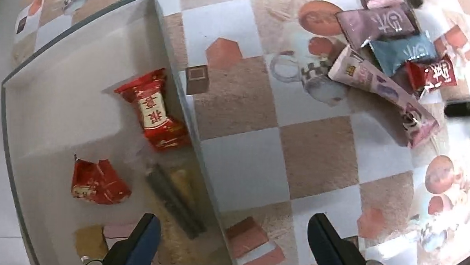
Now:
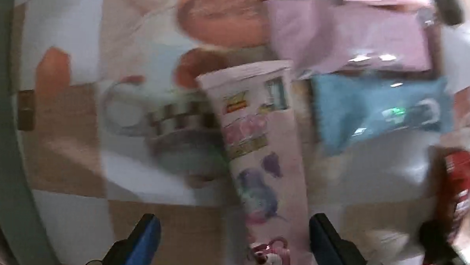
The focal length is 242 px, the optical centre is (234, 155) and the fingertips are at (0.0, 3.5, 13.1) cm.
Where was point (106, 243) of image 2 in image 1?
[282, 157]
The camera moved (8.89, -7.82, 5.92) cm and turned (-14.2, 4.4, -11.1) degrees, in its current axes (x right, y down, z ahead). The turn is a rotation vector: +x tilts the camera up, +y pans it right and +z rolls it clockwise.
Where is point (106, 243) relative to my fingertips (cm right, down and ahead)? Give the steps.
Match in image 1: (282, 157)
Lens distortion: too large to triangulate
Depth ≈ 11.1 cm
Right of the camera ≈ -6.8 cm
Down from the camera ≈ 4.7 cm
Offset = (right, down, depth) − fingertips = (-6.8, 4.7, 11.1) − (0.0, 3.5, 13.1) = (-6.8, 1.2, -2.0) cm
Between the fingers? no
